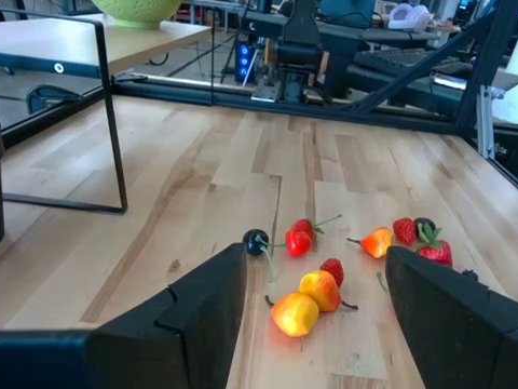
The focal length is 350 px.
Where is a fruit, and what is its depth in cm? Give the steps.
Position in the image: (314, 286)
Endpoints: (305, 273), (339, 305)
Span in pixels = sqrt((339 - 305)^2 + (305 - 273)^2) = 47 px
Actual span: about 3.8 cm
Depth = focal length * actual span / span in pixels = 350 * 3.8 / 47 = 28.3 cm
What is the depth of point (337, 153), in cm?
54.5
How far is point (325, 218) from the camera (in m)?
0.406
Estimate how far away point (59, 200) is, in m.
0.355
